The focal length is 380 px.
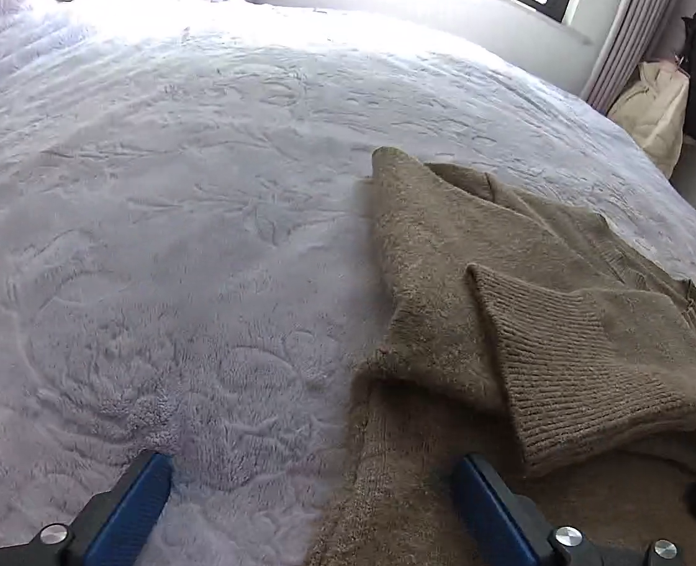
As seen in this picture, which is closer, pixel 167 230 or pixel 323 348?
pixel 323 348

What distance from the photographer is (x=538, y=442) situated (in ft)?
0.30

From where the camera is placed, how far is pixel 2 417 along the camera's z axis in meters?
0.07

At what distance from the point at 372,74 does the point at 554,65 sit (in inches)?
60.03

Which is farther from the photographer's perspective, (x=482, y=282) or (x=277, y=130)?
(x=277, y=130)

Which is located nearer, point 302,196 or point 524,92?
point 302,196

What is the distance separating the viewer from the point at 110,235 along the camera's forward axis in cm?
14.0

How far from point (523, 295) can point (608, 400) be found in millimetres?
51

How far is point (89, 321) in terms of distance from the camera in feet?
0.36

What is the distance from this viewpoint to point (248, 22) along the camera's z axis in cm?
64.6

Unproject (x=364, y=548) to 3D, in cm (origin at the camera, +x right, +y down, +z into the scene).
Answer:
(0.5, 6.0, 7.2)

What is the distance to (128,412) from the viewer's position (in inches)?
3.58

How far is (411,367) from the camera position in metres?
0.11

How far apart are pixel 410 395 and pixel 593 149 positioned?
0.58m

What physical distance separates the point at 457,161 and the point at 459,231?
0.411 ft

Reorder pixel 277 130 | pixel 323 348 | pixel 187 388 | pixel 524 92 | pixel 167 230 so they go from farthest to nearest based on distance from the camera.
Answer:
pixel 524 92, pixel 277 130, pixel 167 230, pixel 323 348, pixel 187 388

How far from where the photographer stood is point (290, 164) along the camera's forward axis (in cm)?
20.8

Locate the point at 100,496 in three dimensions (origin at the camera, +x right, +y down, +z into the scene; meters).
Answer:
(-0.056, 0.047, 0.063)

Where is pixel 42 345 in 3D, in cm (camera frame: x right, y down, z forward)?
(-10.2, 1.7, 9.7)

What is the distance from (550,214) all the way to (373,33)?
770 millimetres

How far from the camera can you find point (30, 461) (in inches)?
2.75

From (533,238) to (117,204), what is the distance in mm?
209

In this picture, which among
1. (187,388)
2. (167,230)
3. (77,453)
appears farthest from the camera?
(167,230)
